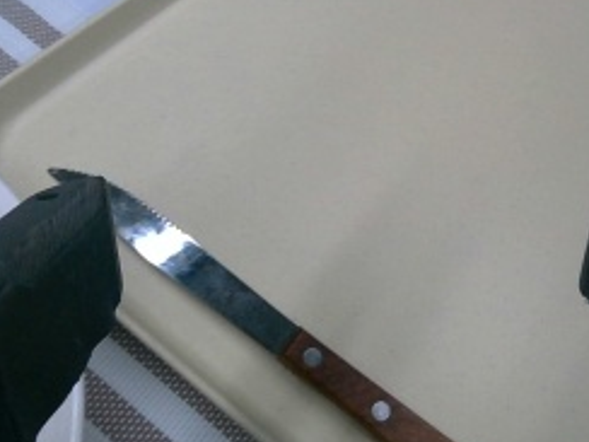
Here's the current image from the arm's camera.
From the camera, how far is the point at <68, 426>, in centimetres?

13 cm.

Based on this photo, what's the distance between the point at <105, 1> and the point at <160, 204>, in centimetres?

11 cm.

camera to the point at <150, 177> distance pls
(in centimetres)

20 cm.

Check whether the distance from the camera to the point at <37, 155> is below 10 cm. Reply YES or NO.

NO.

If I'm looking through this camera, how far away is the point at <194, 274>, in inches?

7 in.

